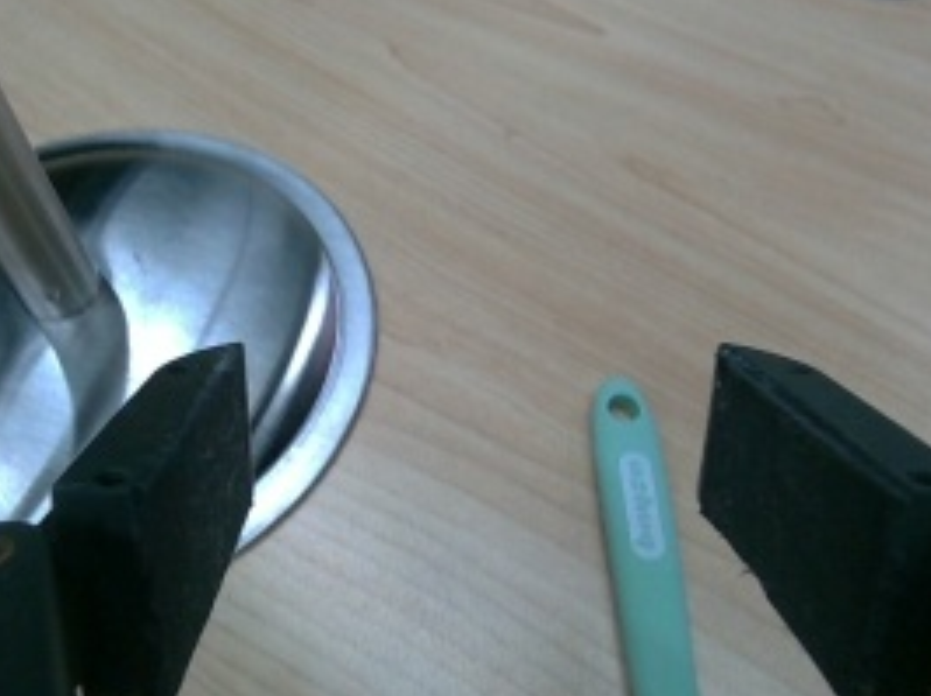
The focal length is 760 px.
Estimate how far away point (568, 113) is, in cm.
24.4
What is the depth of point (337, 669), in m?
0.153
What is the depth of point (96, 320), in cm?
18.1
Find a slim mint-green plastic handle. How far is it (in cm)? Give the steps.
Pixel: (645, 557)
Edges: (609, 579), (681, 568)
Apparent size = sqrt((681 - 609)**2 + (579 - 568)**2) = 73 px
Actual size ~ 1.5 cm
Depth = focal length * actual size / apparent size = 760 * 1.5 / 73 = 15.6 cm
